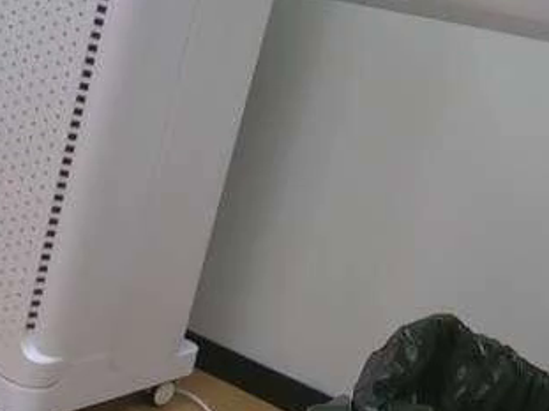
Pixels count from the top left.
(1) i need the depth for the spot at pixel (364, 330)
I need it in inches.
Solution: 43.8 inches
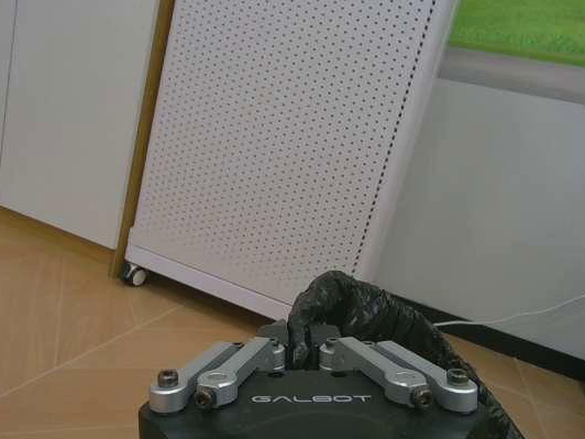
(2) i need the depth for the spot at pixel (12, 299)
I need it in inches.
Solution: 32.2 inches
